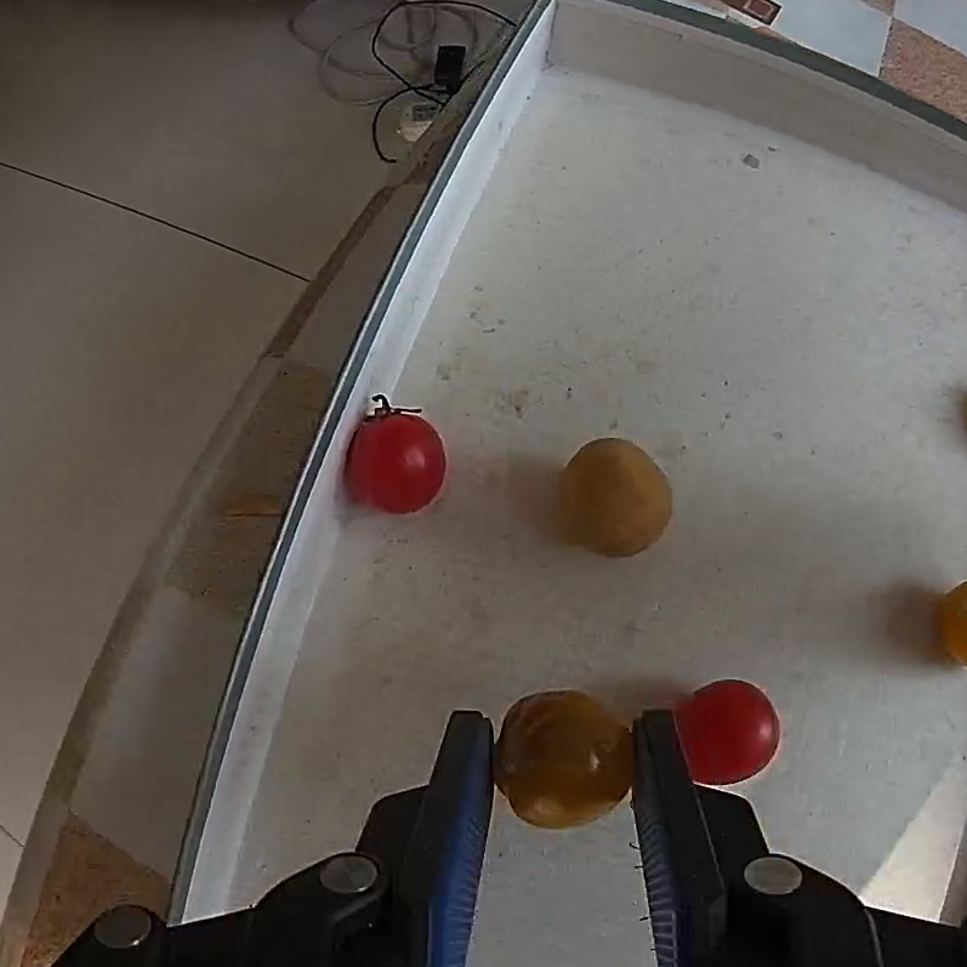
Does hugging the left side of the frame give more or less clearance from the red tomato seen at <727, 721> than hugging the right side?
more
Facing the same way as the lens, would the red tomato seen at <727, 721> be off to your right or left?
right
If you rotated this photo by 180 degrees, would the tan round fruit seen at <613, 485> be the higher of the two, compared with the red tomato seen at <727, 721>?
no
